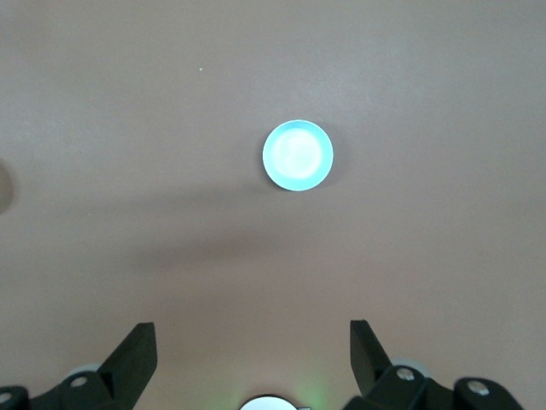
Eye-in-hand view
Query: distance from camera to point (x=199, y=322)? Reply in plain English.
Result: Point (x=199, y=322) sits 67.6 centimeters from the camera.
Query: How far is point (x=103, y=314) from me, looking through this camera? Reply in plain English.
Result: Point (x=103, y=314) appears at a camera distance of 67.7 centimeters.
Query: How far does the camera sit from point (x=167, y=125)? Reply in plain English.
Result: Point (x=167, y=125) lies at roughly 59.7 centimeters from the camera.
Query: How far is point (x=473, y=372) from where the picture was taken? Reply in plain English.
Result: Point (x=473, y=372) sits 69.3 centimeters from the camera.
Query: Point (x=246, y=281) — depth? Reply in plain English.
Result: Point (x=246, y=281) has a depth from the camera of 65.7 centimeters.
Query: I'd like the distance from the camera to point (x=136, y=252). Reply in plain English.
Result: Seen from the camera, point (x=136, y=252) lies at a depth of 64.8 centimeters.
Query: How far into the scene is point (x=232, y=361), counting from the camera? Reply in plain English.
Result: The picture puts point (x=232, y=361) at a depth of 69.5 centimeters.
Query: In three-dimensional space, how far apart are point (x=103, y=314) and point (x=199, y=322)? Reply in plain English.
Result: distance from point (x=103, y=314) to point (x=199, y=322) is roughly 19.9 centimeters
